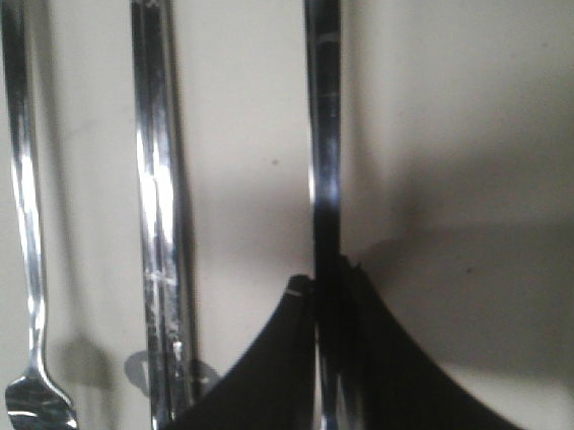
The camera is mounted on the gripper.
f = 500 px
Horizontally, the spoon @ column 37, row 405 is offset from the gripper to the left.
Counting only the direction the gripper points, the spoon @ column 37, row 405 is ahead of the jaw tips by 14 mm.
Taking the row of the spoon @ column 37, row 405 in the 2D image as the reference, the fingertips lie above it.
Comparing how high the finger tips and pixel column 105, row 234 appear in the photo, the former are lower.
